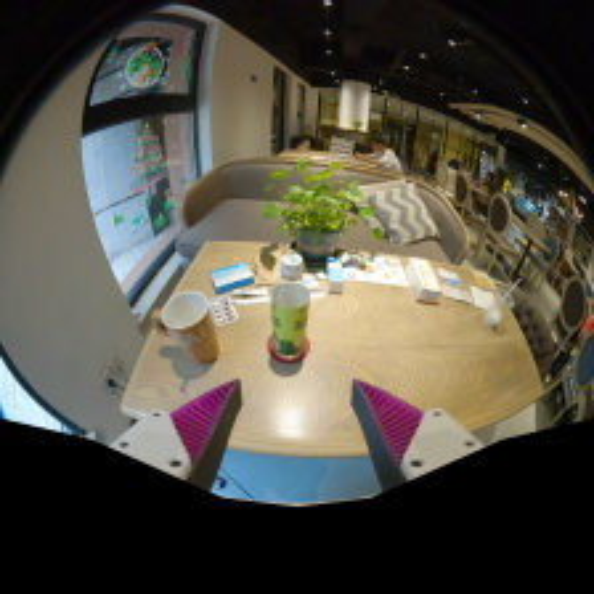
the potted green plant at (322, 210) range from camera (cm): 56.6
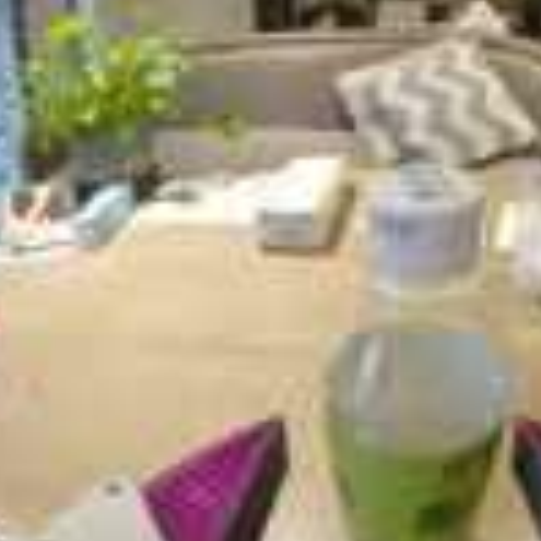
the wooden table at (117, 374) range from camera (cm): 39.2
